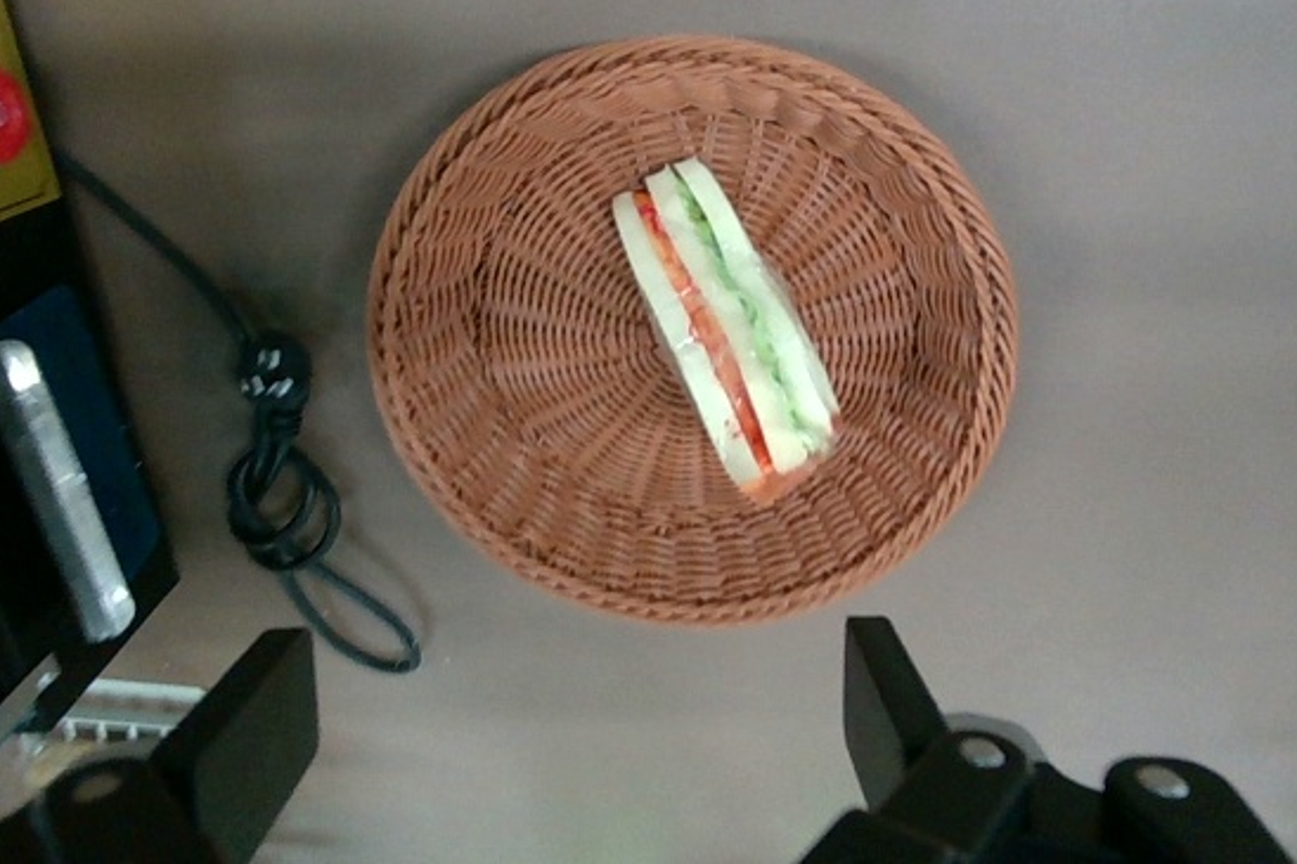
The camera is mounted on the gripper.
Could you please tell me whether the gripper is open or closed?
The gripper is open, with its two fingers spread wide apart.
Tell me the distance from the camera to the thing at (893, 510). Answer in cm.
45.7 cm
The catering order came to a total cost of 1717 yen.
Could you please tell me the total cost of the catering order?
1717 yen
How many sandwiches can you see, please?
One sandwich
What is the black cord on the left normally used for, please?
Supplying electrical power
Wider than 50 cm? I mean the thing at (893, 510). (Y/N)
N
